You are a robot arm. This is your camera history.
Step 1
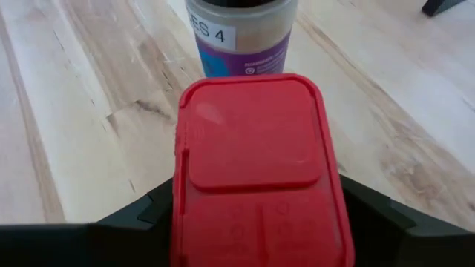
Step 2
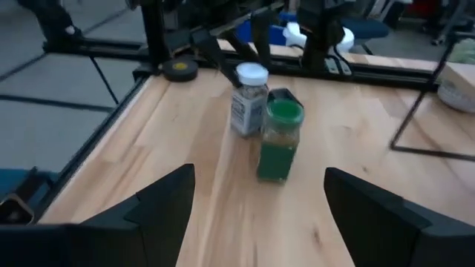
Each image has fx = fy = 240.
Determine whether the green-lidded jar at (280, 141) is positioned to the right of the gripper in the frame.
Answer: yes
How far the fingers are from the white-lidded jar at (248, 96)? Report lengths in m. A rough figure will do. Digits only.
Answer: 0.25
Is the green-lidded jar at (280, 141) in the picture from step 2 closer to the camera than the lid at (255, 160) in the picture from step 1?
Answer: no
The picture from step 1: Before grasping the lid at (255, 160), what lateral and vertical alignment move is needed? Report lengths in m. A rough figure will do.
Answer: 0.01 left, 0.02 up
